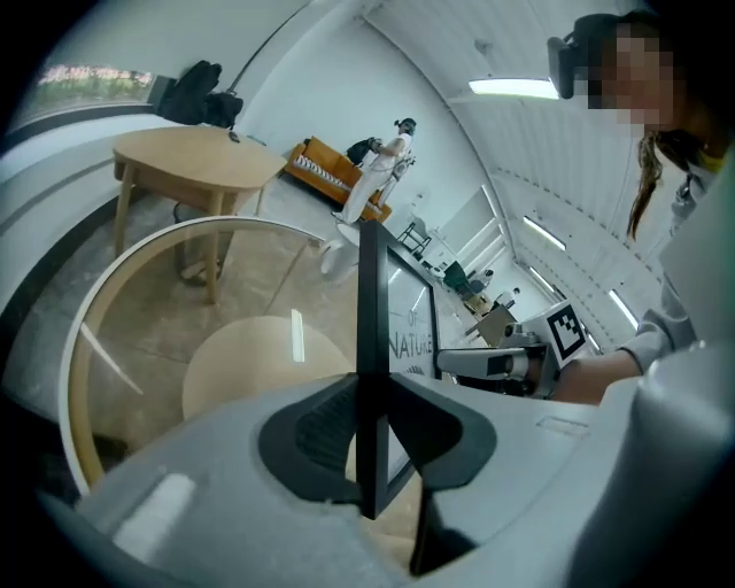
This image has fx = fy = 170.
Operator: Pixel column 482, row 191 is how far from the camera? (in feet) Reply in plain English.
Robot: That's 11.7 feet.
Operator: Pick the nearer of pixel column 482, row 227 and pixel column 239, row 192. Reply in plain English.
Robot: Pretty sure it's pixel column 239, row 192.
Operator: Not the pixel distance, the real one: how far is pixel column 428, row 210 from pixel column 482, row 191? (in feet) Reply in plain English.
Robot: It's about 5.6 feet.
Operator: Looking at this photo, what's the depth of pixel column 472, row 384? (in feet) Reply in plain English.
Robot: It's roughly 0.6 feet from the lens.
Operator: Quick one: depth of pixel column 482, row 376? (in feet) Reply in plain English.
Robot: Roughly 0.5 feet from the viewpoint.
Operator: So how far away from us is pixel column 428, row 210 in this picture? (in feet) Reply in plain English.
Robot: Its depth is about 11.6 feet.
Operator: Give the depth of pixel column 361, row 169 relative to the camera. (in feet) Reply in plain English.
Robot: It's about 7.9 feet away.
